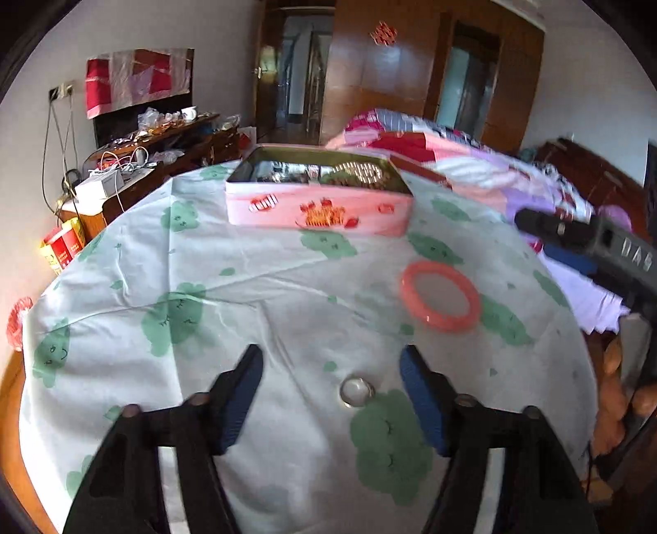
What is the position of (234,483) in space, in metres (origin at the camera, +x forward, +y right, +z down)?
(0.081, -0.046, 0.102)

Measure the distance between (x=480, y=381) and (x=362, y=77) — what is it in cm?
317.6

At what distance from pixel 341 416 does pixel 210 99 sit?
2525 mm

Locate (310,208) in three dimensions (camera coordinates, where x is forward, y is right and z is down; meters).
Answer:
(0.247, -0.018, -0.058)

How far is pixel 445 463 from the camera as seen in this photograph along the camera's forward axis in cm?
9.7

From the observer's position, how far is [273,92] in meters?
2.990

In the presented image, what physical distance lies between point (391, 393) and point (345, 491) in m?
0.065

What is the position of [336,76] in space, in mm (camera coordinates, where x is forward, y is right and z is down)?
(2365, 88, -2255)

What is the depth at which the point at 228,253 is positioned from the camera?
215 mm

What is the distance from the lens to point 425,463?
0.099 meters

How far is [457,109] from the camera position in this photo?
288.1 cm

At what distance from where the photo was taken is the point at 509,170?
64.2cm

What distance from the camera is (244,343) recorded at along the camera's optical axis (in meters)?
0.149

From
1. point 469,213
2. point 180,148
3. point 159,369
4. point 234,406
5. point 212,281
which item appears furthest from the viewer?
point 180,148

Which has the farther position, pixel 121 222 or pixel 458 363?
pixel 121 222

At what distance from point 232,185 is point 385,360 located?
20.5 centimetres

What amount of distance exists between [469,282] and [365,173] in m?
0.170

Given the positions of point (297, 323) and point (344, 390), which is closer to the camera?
point (344, 390)

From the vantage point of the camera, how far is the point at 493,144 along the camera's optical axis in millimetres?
2367

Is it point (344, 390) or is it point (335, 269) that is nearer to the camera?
point (344, 390)

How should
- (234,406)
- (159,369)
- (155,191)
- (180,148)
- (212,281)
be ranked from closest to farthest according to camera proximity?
(234,406) → (159,369) → (212,281) → (155,191) → (180,148)

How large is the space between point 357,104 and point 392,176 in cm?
289.7

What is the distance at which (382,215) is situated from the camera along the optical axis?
25.3 centimetres
